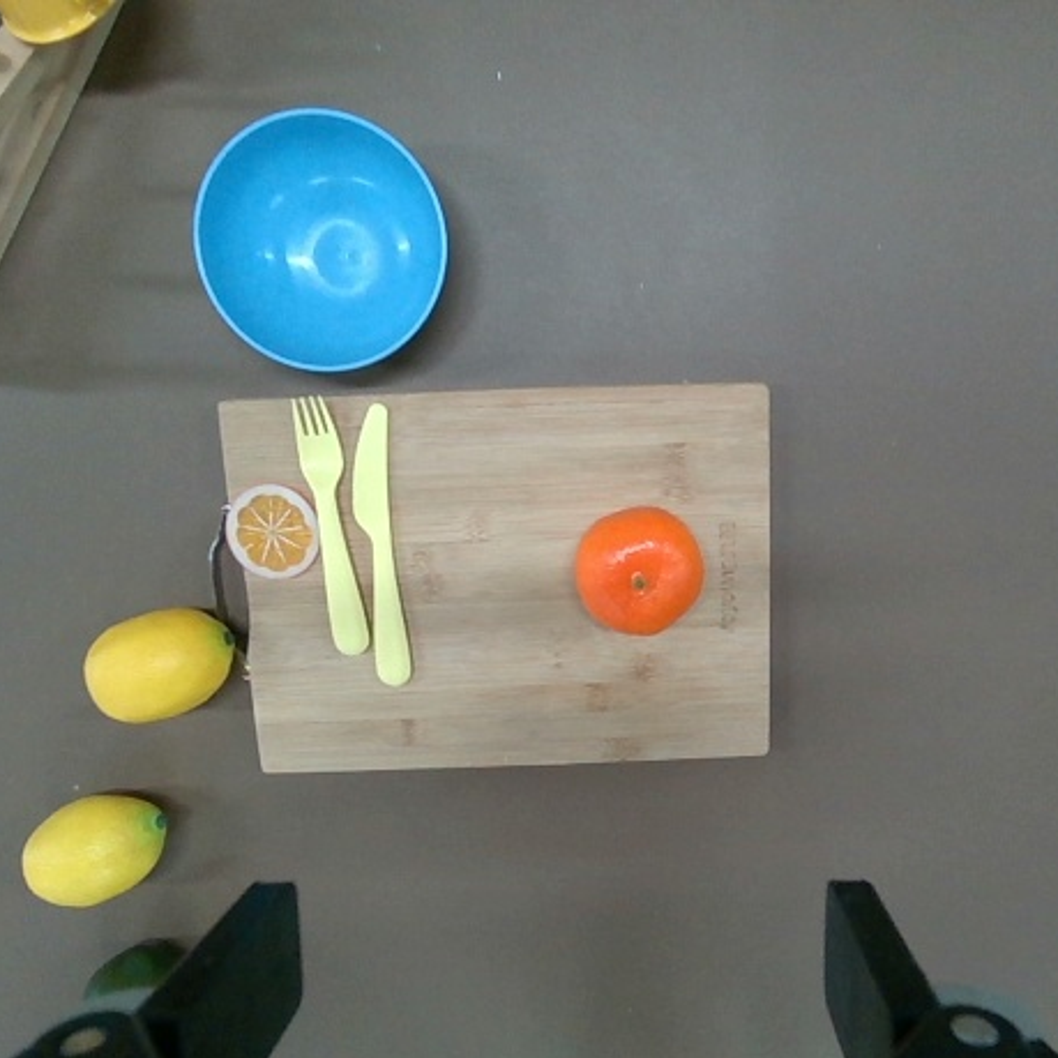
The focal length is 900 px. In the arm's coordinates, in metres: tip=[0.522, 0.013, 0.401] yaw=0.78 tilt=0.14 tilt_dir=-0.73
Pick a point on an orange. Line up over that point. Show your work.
Orange: pixel (641, 565)
Going straight down, the gripper lands at: (596, 529)
Offset right in the image ≈ 0.025 m
Offset up in the image ≈ -0.016 m
Image right, in the arm's axes = (cos(yaw), sin(yaw)) = (cos(0.78), sin(0.78)) = (0.711, 0.703)
Image up, in the arm's axes = (-sin(yaw), cos(yaw)) = (-0.703, 0.711)
Move = offset right * image right + offset up * image up = 0.025 * (0.711, 0.703) + (-0.016) * (-0.703, 0.711) = (0.029, 0.006) m
New position = tip + move = (0.522, 0.013) + (0.029, 0.006) = (0.551, 0.019) m
Distance to move = sqrt(0.029^2 + 0.006^2) = 0.030 m
Lined up before moving (within 0.02 m)? 0.030 >= 0.02, so no
